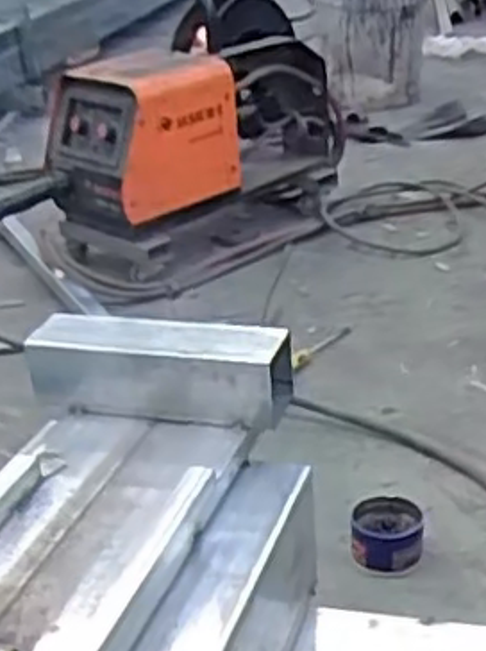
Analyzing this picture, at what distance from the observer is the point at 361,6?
2.345 m

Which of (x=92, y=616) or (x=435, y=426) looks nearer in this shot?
(x=92, y=616)

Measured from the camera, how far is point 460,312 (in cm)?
156.8

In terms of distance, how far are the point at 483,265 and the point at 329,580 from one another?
34.09 inches

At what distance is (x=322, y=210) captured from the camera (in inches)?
74.25

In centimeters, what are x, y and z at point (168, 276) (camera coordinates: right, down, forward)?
(-11.6, -7.6, 163.5)

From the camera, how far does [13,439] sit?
1.317m

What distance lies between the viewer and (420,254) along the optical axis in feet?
5.825

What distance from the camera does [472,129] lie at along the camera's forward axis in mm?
2348

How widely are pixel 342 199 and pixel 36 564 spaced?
1.364m

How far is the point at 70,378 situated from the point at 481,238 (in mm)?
1162

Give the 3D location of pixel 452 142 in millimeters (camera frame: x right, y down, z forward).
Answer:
(458, -396, 2269)

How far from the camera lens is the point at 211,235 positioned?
175.6 centimetres

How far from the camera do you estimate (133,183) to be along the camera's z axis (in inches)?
62.88

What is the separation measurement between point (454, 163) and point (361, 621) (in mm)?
1531

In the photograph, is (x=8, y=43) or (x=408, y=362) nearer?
(x=408, y=362)

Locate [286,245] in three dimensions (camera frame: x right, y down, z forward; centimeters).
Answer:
(7.5, -13.4, 176.6)

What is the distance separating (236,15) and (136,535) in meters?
1.299

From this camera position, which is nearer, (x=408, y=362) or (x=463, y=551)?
(x=463, y=551)

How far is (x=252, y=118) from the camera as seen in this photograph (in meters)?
1.804

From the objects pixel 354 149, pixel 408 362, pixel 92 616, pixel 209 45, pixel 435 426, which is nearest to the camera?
pixel 92 616

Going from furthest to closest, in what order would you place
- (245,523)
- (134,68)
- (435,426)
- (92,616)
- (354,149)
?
(354,149), (134,68), (435,426), (245,523), (92,616)

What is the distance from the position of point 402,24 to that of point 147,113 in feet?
3.391
